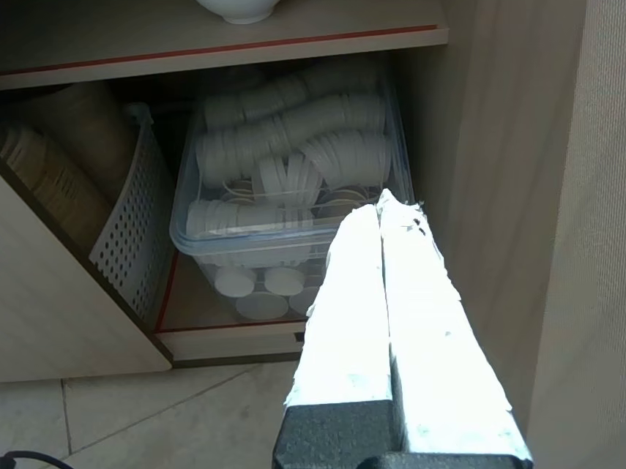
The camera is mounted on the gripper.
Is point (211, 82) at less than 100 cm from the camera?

Yes

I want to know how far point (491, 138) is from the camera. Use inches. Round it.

Estimated at 13 in.

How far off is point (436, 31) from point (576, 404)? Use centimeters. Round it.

About 33 cm, straight-line.

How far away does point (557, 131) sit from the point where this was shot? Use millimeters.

Its depth is about 230 mm.

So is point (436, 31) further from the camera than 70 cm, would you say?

No

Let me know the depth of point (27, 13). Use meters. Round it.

I'd say 0.54 m.

